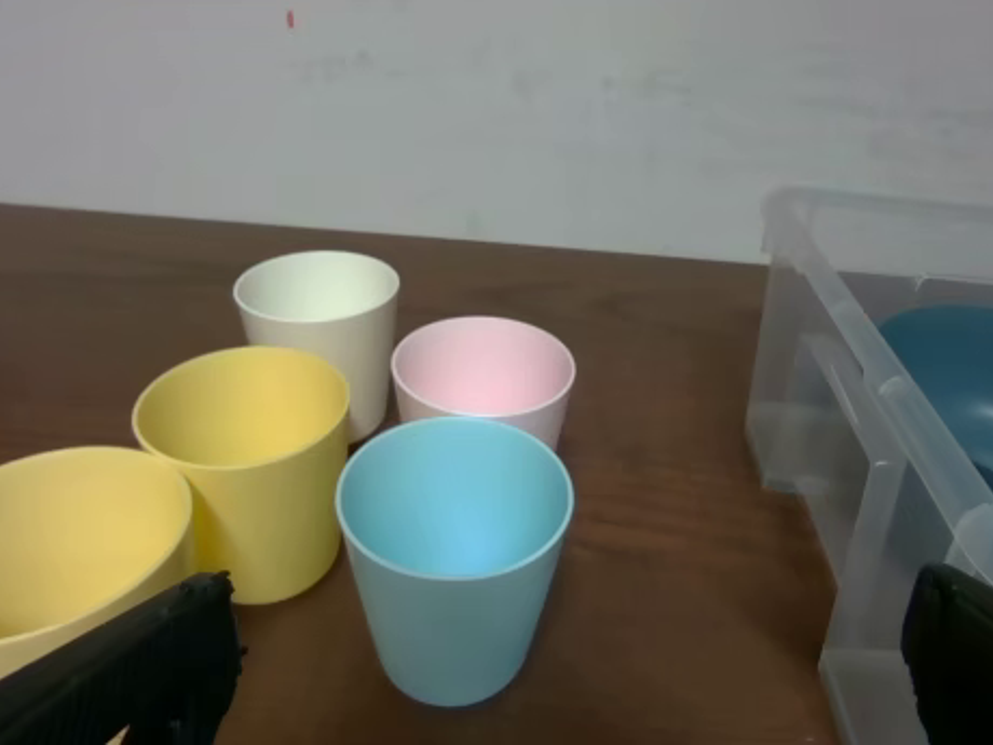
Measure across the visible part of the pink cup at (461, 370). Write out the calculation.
Physical size ≈ 8.5 cm
Opposite edges: (394, 358), (568, 389)
Apparent size = √((568 - 394)² + (389 - 358)²) = 177 px
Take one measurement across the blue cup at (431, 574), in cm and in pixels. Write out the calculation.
Physical size ≈ 10.1 cm
Opposite edges: (398, 687), (479, 418)
Apparent size = √((479 - 398)² + (687 - 418)²) = 281 px
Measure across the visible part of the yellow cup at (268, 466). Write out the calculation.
Physical size ≈ 10.6 cm
Opposite edges: (214, 353), (321, 574)
Apparent size = √((321 - 214)² + (574 - 353)²) = 246 px
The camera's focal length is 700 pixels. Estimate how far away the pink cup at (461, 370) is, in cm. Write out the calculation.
Depth = focal length × physical size / apparent size = 700 × 8.5 / 177 = 33.6 cm
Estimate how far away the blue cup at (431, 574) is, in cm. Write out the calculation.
Depth = focal length × physical size / apparent size = 700 × 10.1 / 281 = 25.2 cm
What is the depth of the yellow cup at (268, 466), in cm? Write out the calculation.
Depth = focal length × physical size / apparent size = 700 × 10.6 / 246 = 30.2 cm
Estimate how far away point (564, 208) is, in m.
0.59
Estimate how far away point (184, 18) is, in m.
0.52
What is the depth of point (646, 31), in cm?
51.1
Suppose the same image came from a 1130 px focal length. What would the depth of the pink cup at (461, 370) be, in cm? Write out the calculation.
Depth = focal length × physical size / apparent size = 1130 × 8.5 / 177 = 54.3 cm
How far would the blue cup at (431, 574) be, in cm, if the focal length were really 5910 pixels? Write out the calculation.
Depth = focal length × physical size / apparent size = 5910 × 10.1 / 281 = 212.4 cm
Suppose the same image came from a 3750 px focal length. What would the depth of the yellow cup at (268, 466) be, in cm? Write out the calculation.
Depth = focal length × physical size / apparent size = 3750 × 10.6 / 246 = 161.6 cm
